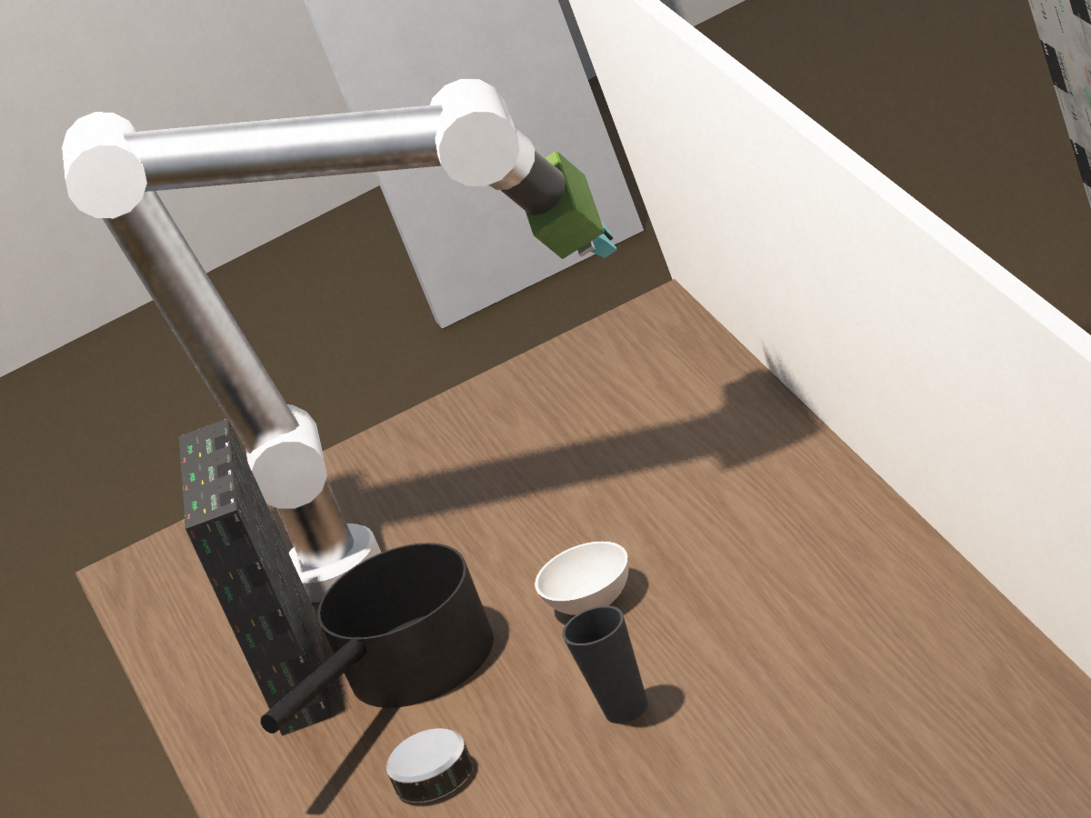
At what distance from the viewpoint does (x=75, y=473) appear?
5.926 m

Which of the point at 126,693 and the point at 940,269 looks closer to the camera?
the point at 940,269

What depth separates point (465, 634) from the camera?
12.407ft

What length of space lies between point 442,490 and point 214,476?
0.453m

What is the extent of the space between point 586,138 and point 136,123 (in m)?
0.886

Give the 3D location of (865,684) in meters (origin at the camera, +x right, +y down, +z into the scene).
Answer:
(0.318, 0.275, 3.540)

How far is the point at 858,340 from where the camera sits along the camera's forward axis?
3.667 meters

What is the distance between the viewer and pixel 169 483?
578.7 cm

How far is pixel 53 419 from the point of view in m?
6.127

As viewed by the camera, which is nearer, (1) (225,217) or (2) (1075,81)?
(2) (1075,81)

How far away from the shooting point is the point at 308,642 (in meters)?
3.852

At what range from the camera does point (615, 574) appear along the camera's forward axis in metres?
3.847

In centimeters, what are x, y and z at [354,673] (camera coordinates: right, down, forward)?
(-20.4, 28.2, 379.4)

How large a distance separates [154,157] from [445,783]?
0.732 metres

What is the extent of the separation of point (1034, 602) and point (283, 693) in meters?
0.827

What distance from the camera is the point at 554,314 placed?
19.126ft

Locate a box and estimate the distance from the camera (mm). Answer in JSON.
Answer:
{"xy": [250, 568], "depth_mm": 3721}

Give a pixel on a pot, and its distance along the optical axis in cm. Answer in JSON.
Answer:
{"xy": [397, 631], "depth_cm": 373.7}

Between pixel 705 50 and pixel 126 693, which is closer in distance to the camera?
pixel 705 50
